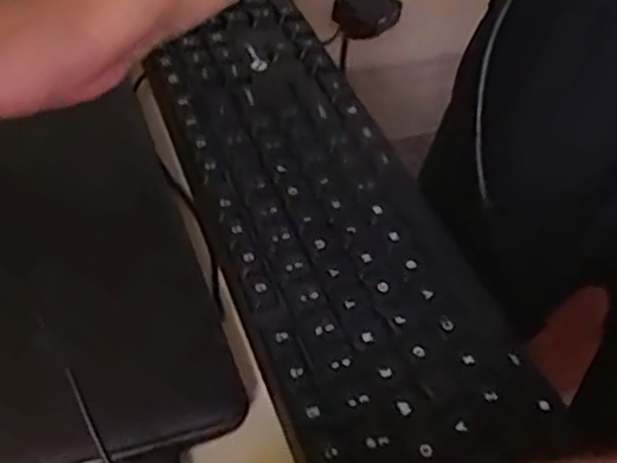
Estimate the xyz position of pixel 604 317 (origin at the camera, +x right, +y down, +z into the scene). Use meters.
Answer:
(0.253, 0.073, 0.679)

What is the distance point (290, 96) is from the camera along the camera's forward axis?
1.525 ft

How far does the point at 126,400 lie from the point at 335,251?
123 millimetres

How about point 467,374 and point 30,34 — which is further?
point 467,374

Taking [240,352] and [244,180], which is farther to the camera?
[244,180]

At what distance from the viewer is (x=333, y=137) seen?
0.439 metres

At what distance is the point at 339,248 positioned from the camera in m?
0.383

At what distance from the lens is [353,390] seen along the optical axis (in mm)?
328

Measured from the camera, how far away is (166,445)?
1.027ft

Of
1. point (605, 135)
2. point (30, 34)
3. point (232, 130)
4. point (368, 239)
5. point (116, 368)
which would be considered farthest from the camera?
point (605, 135)

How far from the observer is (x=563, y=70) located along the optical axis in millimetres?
516

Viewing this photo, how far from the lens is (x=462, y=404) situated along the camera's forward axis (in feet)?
1.083

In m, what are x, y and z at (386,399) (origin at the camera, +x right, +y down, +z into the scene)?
(0.032, 0.070, 0.327)

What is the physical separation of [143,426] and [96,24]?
0.551 ft

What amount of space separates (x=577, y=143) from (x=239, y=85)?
0.234 metres

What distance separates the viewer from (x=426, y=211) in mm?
403

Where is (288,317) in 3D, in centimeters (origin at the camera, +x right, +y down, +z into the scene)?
(-1.0, 3.9, 35.1)

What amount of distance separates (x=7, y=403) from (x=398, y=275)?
184 mm

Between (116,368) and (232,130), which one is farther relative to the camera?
(232,130)

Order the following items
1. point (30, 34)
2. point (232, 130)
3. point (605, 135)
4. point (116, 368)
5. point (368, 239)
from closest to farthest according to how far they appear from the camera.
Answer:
1. point (30, 34)
2. point (116, 368)
3. point (368, 239)
4. point (232, 130)
5. point (605, 135)

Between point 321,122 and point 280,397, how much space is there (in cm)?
18.3

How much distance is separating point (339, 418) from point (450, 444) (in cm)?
4.5

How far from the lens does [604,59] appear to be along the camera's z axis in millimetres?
512
